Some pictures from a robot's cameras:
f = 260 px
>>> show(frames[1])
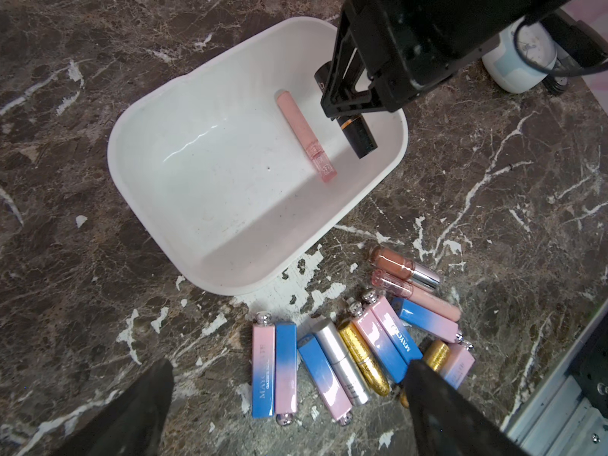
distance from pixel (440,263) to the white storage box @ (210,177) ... 281 millimeters
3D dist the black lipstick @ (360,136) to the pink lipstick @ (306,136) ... 69 millimeters
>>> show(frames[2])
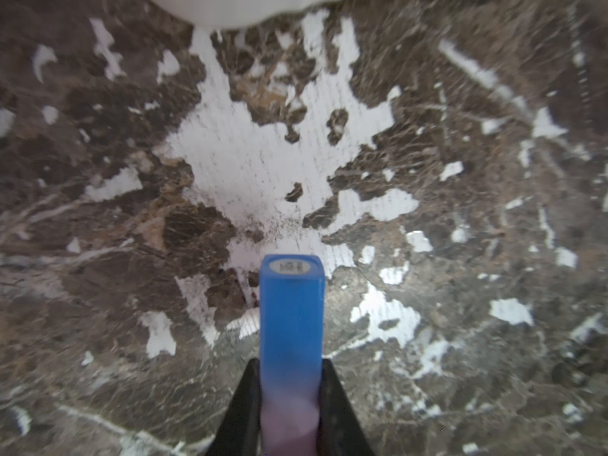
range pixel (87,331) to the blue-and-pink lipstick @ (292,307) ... 110 millimeters
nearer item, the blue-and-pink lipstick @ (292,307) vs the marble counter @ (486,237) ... The blue-and-pink lipstick
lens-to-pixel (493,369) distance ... 151 millimeters
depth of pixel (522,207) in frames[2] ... 134 millimeters
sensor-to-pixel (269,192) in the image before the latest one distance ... 268 millimeters
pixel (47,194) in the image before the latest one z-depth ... 215 millimeters
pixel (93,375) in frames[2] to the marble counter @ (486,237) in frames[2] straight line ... 205 millimeters
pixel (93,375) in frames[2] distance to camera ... 119 millimeters
